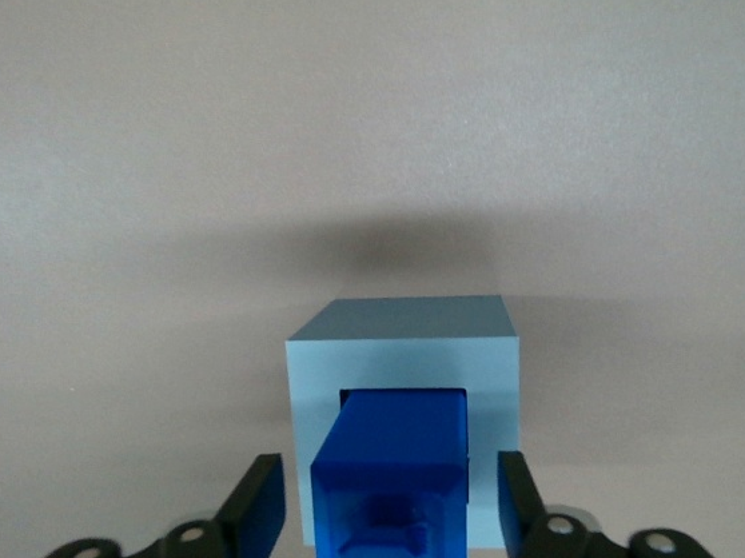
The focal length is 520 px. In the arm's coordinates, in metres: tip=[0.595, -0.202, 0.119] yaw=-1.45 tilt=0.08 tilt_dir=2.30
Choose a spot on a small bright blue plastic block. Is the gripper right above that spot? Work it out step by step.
Small bright blue plastic block: pixel (389, 469)
Going straight down, the gripper lands at: (394, 460)
Gap right in the image ≈ 0.000 m
Gap up in the image ≈ 0.003 m
Image right, in the arm's axes = (cos(yaw), sin(yaw)) = (cos(-1.45), sin(-1.45)) = (0.121, -0.993)
Image up, in the arm's axes = (-sin(yaw), cos(yaw)) = (0.993, 0.121)
Move = gap right × image right + gap up × image up = 0.000 × (0.121, -0.993) + 0.003 × (0.993, 0.121) = (0.003, 0.000) m
Goal = tip + move = (0.595, -0.202) + (0.003, 0.000) = (0.598, -0.202) m
Distance to move = √(0.003² + 0.000²) = 0.003 m
Lined up (within 0.02 m)? 0.003 < 0.02, so yes
